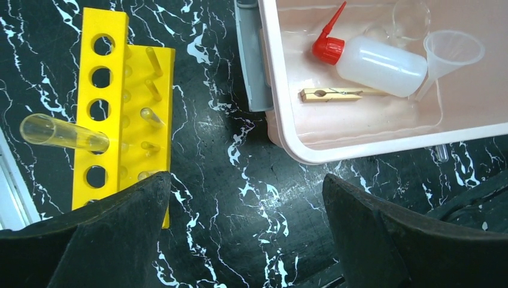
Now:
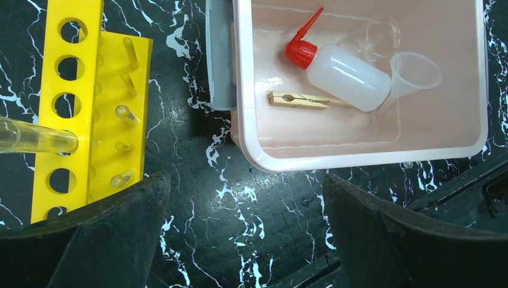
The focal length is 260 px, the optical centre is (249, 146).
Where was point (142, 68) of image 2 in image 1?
[165, 75]
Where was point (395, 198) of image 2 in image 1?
[429, 195]
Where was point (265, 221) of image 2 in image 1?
[288, 218]
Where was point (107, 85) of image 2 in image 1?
[135, 92]
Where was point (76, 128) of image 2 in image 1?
[107, 129]
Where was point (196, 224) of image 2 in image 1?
[221, 220]
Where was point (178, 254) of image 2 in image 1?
[204, 249]
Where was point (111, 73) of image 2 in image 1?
[139, 81]
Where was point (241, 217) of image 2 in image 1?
[264, 214]
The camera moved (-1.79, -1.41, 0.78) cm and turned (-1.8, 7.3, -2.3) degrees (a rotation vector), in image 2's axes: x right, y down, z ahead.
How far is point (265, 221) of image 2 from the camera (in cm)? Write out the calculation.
Same point in image 1: (288, 218)
Lens distortion: small
Corrected for the turn = (288, 218) rotated by (1.8, -7.3, 2.3) degrees = (252, 209)
Parallax in x = 252 - 265 = -13 px
Pixels from centre = 252 - 249 = 3 px
Depth = (focal length * move right - pixels from centre * move ahead) / parallax = (260 * (-1.79) - 3 * 0.78) / (-13) = (-465.4 - 2.34) / (-13) = -467.74 / (-13) = 36.0 cm
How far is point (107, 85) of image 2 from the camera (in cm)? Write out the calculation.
Same point in image 1: (135, 92)
Lens distortion: small
Corrected for the turn = (135, 92) rotated by (1.8, -7.3, 2.3) degrees = (95, 74)
Parallax in x = 95 - 107 = -12 px
Pixels from centre = 95 - 249 = -154 px
Depth = (focal length * move right - pixels from centre * move ahead) / parallax = (260 * (-1.79) - (-154) * 0.78) / (-12) = (-465.4 - (-120.12)) / (-12) = -345.28 / (-12) = 28.8 cm
